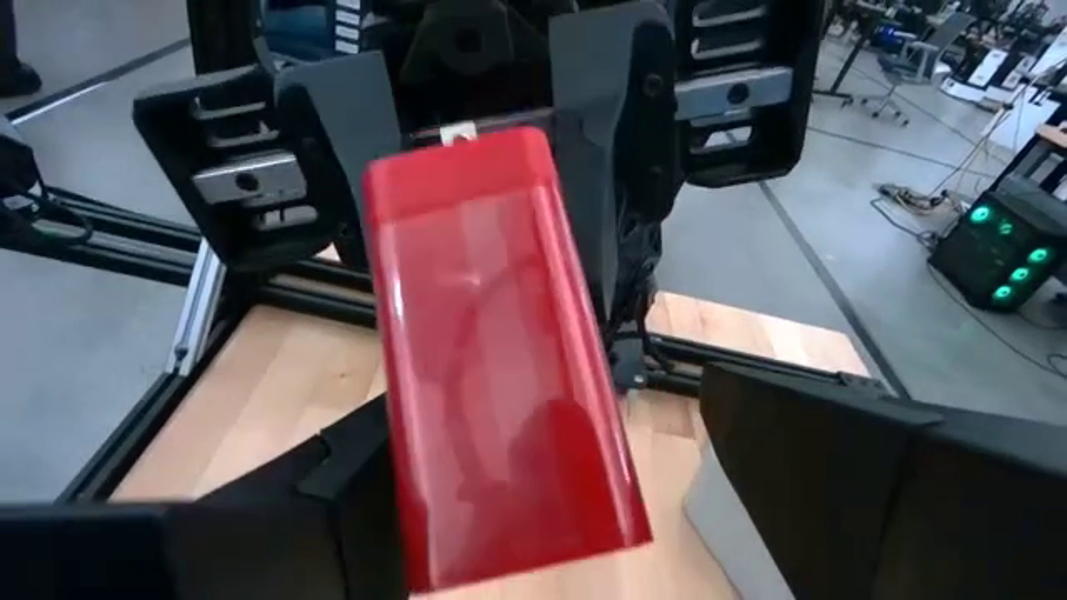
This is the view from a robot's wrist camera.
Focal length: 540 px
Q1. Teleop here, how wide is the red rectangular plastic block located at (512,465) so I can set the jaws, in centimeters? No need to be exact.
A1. Roughly 3 centimeters

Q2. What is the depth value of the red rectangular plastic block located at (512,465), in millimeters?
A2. Roughly 69 millimeters

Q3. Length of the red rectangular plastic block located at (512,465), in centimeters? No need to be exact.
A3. Roughly 6 centimeters

